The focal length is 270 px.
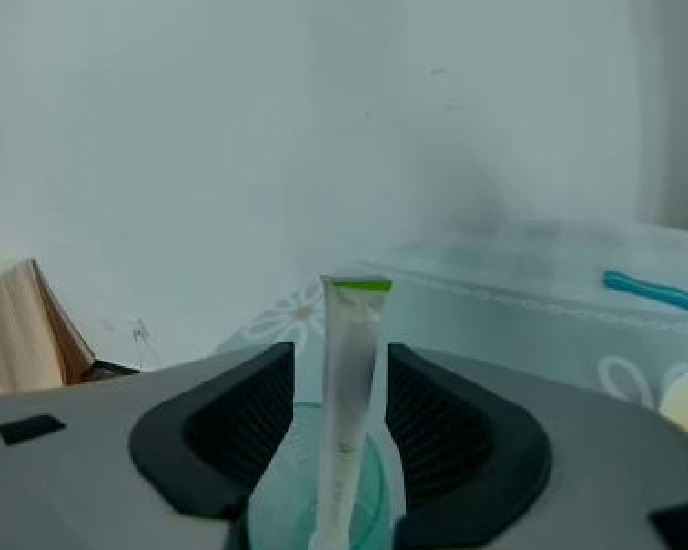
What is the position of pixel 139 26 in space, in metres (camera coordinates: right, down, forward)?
(-0.550, -0.617, 0.427)

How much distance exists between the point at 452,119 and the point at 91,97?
1029mm

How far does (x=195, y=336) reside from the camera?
940mm

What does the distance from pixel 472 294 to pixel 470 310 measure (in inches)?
1.17

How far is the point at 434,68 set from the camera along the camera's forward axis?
432 mm

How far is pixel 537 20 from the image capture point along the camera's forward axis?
33.6cm

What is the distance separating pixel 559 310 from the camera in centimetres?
25.3

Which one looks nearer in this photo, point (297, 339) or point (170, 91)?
point (297, 339)

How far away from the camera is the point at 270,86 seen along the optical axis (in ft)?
1.62

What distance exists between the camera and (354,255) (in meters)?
0.67

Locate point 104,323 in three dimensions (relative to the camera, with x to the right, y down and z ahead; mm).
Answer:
(-1114, 283, 1079)

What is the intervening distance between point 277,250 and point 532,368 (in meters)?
0.60

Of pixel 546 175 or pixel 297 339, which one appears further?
pixel 546 175

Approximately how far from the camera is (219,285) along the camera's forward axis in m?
0.80

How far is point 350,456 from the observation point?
133 mm

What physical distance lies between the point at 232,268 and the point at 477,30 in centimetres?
83.6
